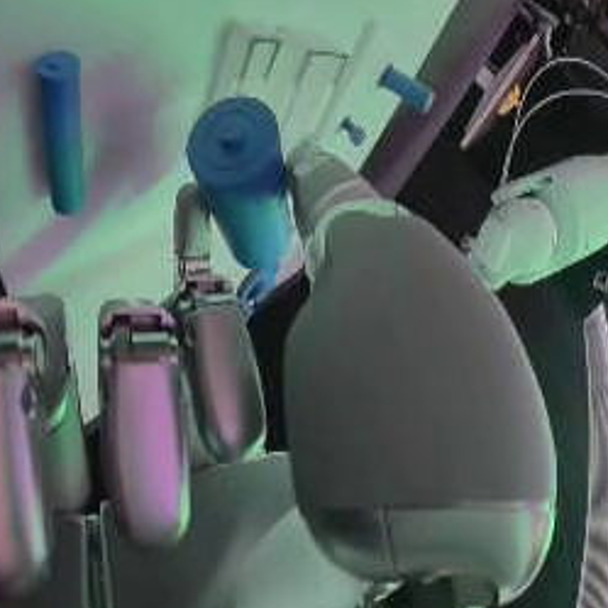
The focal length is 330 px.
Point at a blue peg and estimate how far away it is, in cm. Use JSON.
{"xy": [59, 125], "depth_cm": 8.7}
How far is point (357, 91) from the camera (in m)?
0.25
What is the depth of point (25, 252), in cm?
12.4
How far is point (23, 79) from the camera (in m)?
0.08
